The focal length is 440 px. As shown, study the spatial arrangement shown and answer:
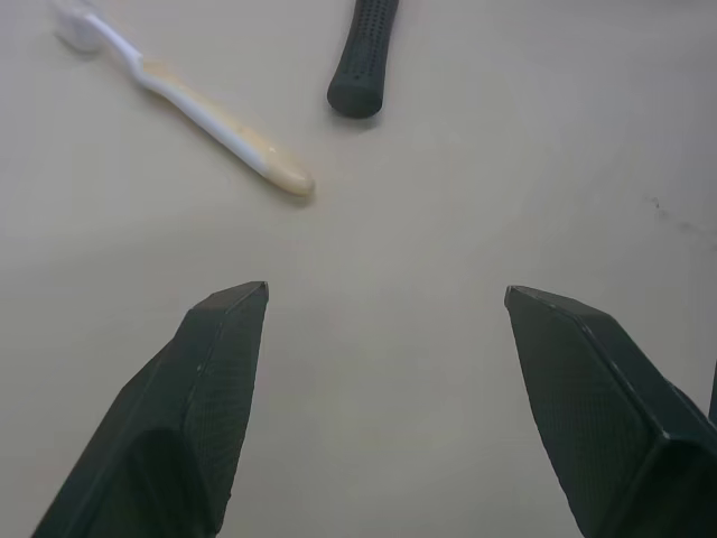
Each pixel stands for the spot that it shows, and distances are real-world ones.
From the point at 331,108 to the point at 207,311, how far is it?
16.9cm

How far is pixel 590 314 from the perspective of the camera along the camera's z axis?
74mm

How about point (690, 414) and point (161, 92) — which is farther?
point (161, 92)

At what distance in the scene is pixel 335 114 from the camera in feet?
0.713

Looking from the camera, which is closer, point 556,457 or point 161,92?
point 556,457

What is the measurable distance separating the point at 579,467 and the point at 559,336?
0.021m

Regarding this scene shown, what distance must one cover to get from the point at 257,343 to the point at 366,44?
192 millimetres

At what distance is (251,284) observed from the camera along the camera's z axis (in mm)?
100

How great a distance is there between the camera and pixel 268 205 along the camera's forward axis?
190mm

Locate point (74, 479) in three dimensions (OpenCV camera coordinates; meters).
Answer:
(-0.036, 0.026, 0.055)

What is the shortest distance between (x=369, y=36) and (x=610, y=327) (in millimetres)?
210

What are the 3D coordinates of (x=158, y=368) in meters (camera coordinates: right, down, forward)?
(-0.029, 0.014, 0.063)

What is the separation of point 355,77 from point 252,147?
0.063 m

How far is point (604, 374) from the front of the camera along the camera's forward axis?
0.064 metres

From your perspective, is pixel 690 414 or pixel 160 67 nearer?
pixel 690 414

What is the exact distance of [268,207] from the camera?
189 mm

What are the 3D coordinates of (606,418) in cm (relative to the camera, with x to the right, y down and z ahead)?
(3.6, 2.2, 6.3)

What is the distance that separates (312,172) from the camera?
0.655 ft

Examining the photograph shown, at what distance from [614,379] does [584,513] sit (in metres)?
0.022

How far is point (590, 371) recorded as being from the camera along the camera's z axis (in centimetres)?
6.7

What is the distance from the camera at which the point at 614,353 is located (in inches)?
2.61
